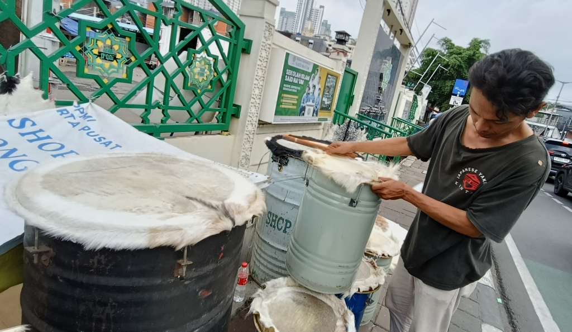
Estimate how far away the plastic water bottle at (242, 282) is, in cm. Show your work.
Edges: (245, 261), (238, 302)
Actual span ≈ 34.1 cm
Span in the image = √((245 - 238)² + (302 - 261)²) = 42 px
Focal length ≈ 330 px
Distance from the camera = focal length × actual span / span in the image = 330 × 34.1 / 42 = 267.9 cm
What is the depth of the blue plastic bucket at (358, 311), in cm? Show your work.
Edges: (378, 286), (356, 331)
Actual span ≈ 35.0 cm
Span in the image = √((378 - 356)² + (331 - 286)²) = 50 px
Distance from the camera = focal length × actual span / span in the image = 330 × 35.0 / 50 = 231.0 cm
